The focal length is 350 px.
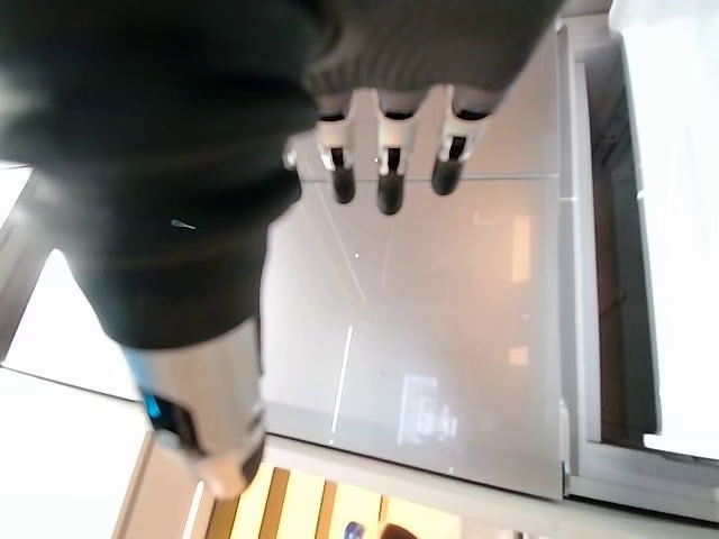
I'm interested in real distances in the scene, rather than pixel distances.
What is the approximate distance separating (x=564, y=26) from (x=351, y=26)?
1068mm

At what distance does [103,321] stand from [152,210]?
2.6cm

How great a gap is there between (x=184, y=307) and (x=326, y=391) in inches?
19.87

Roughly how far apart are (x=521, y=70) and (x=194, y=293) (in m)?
0.092

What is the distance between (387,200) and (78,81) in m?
0.157

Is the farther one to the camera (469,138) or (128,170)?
(469,138)

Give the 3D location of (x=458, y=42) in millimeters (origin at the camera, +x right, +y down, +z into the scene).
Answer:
(24, -50, 73)

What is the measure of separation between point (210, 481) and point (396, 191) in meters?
0.148

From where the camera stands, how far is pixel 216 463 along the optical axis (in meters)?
0.089

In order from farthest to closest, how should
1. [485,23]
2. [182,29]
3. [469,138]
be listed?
[469,138], [485,23], [182,29]

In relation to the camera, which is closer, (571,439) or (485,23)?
(485,23)

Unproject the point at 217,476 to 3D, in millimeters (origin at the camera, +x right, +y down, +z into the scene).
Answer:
(-33, 50, 93)

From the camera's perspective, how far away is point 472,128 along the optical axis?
0.139 meters

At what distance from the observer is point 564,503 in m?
0.422

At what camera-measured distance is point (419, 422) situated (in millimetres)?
494

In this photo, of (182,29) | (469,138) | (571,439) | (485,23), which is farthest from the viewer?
(571,439)

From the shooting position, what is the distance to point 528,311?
52.2cm

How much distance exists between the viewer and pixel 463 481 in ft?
1.501

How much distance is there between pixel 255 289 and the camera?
0.230 feet

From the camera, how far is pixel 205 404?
3.06 inches

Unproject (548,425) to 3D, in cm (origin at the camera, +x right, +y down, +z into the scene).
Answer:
(26.7, 17.9, 46.1)

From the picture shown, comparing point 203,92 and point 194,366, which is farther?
point 194,366

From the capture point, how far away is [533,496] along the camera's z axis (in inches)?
17.01
